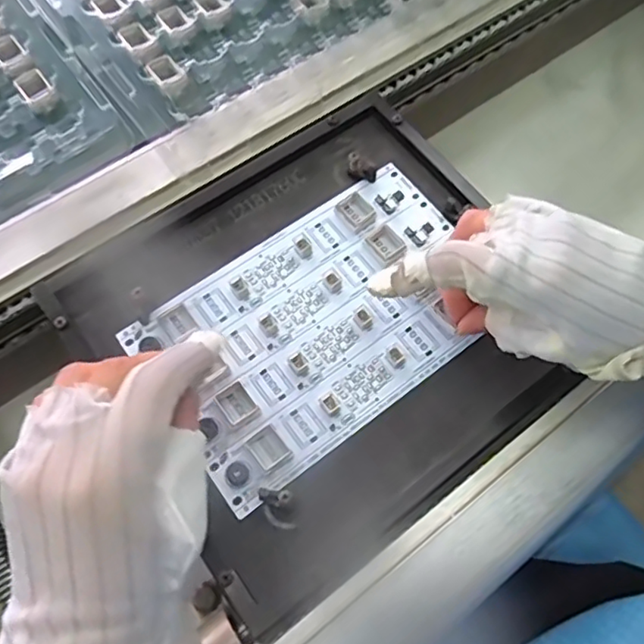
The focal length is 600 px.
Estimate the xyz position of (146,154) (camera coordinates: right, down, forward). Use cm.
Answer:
(-11.2, -10.7, 38.6)

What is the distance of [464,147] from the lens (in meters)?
0.611

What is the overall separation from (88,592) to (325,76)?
0.340m

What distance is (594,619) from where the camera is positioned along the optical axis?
318mm

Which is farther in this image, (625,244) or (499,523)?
(499,523)

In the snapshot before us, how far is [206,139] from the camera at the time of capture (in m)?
0.393

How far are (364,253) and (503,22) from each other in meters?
0.238

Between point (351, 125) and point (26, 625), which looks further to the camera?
point (351, 125)

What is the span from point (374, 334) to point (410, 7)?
0.255 metres

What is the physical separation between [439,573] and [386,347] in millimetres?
124

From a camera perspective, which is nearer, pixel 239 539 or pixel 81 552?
pixel 81 552

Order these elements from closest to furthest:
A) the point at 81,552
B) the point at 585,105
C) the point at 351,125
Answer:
1. the point at 81,552
2. the point at 351,125
3. the point at 585,105

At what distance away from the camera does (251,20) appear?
1.409 ft

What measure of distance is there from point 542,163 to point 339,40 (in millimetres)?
264

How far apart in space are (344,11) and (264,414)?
296 mm

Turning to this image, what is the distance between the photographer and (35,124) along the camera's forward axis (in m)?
0.389

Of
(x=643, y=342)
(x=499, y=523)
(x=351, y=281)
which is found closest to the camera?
(x=643, y=342)

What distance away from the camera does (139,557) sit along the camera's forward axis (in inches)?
8.74

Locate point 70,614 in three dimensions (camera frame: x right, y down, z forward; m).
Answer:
(-0.090, 0.104, 0.216)

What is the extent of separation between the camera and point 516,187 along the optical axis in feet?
1.944

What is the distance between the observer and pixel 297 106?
1.319 feet

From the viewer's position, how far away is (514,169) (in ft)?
1.941

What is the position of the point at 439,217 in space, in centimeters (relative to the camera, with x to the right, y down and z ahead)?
(7.6, -6.7, 38.7)
